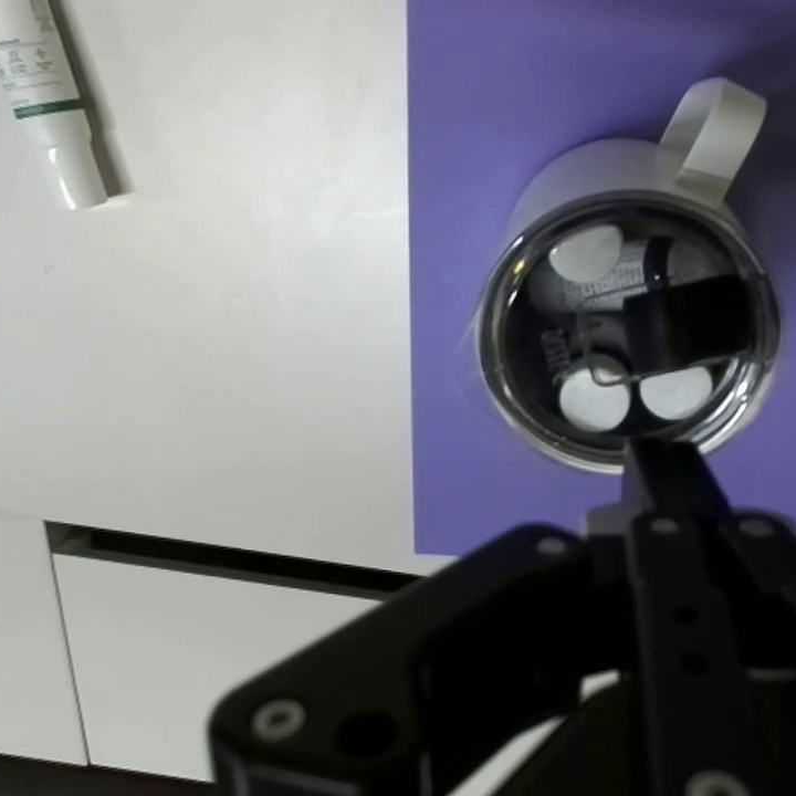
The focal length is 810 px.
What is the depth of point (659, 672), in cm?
8.7
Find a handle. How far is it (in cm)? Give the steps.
Pixel: (719, 114)
Opposite edges: (683, 186), (736, 84)
Apparent span = √((736 − 683)² + (186 − 84)²) = 115 px
True span ≈ 3.0 cm
Depth = focal length × true span ÷ apparent span = 810 × 3.0 ÷ 115 = 21.1 cm
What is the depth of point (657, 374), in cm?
23.6
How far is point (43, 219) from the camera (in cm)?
33.1
